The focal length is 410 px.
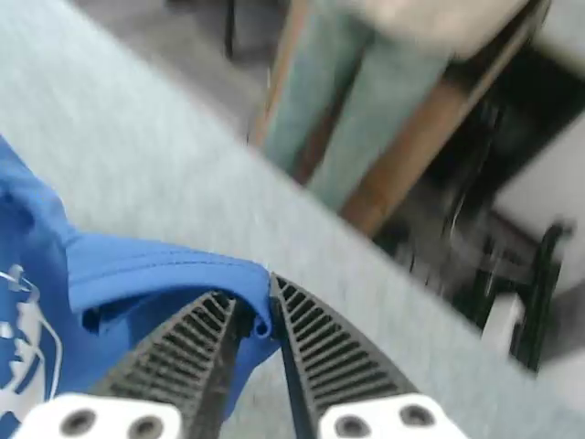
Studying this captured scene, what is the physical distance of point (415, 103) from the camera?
0.945 meters

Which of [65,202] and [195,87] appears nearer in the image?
[65,202]

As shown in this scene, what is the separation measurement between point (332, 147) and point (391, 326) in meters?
0.724

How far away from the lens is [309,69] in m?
0.983

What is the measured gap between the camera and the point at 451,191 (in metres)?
1.656

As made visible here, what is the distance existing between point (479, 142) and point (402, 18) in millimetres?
829

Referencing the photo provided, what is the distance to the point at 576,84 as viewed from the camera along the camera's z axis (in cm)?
115.7

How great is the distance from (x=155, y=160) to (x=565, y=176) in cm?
147.4

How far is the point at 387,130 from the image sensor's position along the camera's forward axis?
3.260 feet

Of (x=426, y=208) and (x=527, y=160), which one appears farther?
(x=426, y=208)

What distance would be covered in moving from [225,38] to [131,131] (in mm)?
1542

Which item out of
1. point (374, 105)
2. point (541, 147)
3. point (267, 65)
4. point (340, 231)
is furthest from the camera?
point (267, 65)

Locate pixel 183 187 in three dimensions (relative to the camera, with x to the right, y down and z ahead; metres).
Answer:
(-0.119, -0.031, 0.471)

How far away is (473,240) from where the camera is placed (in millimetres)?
1600

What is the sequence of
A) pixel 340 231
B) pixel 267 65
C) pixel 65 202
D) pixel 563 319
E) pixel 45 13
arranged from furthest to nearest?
pixel 267 65
pixel 563 319
pixel 45 13
pixel 340 231
pixel 65 202

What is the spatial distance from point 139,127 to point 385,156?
2.830ft

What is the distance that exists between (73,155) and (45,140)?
3.6cm

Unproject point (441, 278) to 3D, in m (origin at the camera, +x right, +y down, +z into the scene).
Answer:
(0.537, 0.220, 1.452)

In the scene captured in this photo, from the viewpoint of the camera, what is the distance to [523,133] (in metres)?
1.344

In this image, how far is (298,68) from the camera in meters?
1.006

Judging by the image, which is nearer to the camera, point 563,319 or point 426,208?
point 563,319

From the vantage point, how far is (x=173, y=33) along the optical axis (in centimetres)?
185.2

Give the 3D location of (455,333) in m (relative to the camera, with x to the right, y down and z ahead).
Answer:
(0.186, 0.131, 0.462)
